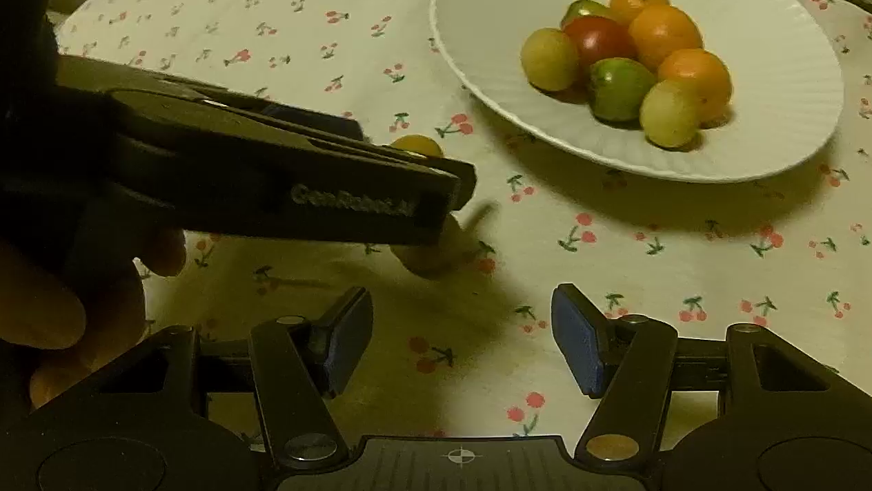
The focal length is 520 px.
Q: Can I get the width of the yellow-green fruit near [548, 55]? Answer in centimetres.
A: 2.5
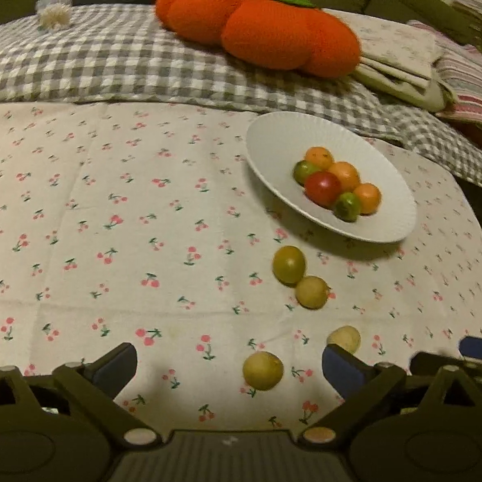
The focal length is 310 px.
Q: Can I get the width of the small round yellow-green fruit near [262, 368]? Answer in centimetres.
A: 2.7
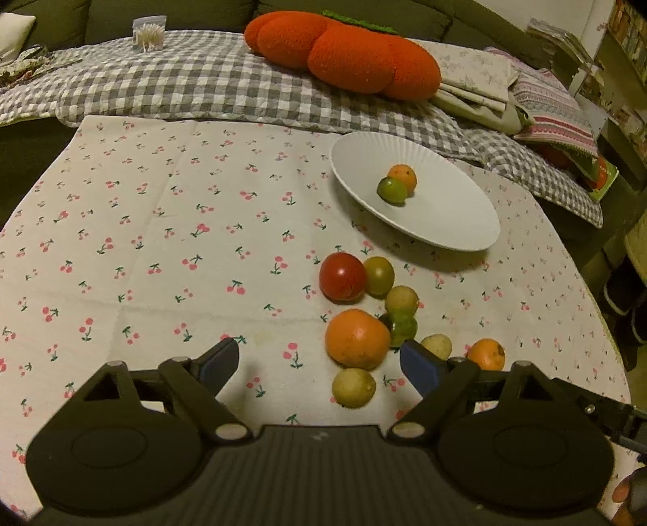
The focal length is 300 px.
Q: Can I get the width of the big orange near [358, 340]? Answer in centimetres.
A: 4.3
